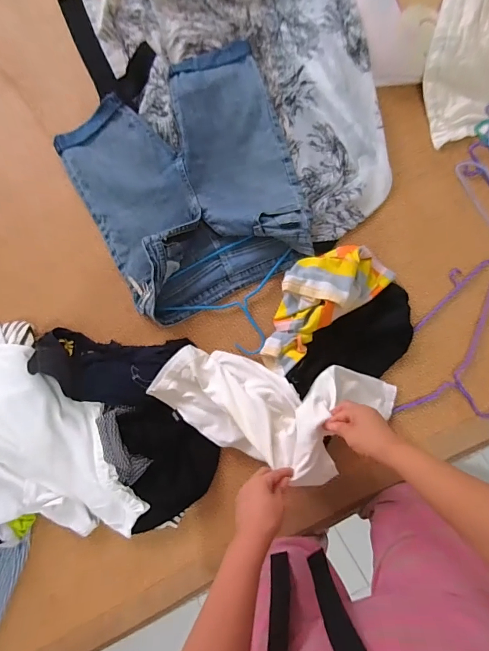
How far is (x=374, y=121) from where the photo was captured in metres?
0.69

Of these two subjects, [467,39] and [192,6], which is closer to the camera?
[467,39]

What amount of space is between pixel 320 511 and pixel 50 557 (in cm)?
54.9

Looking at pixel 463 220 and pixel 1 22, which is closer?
pixel 463 220

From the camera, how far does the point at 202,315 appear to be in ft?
2.47

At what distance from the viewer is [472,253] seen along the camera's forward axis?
2.310 feet

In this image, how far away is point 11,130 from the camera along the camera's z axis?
794 millimetres

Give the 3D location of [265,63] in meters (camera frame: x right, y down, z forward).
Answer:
(0.043, -0.532, 0.757)

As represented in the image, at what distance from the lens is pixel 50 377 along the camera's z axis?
2.351 ft

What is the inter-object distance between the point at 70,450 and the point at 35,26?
873 mm

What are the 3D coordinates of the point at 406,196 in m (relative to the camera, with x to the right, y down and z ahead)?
(0.312, -0.249, 0.720)

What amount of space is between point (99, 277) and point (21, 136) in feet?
1.14

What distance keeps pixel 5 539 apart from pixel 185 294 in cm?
58.8

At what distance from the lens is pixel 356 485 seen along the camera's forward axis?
71.5 cm

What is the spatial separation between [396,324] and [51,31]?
36.45 inches

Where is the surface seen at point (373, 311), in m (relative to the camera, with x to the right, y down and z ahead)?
(0.245, -0.026, 0.709)

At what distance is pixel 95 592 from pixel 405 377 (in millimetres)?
744

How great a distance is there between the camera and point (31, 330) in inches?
29.50

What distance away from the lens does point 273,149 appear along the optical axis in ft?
2.44

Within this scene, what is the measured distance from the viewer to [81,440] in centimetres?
72.2
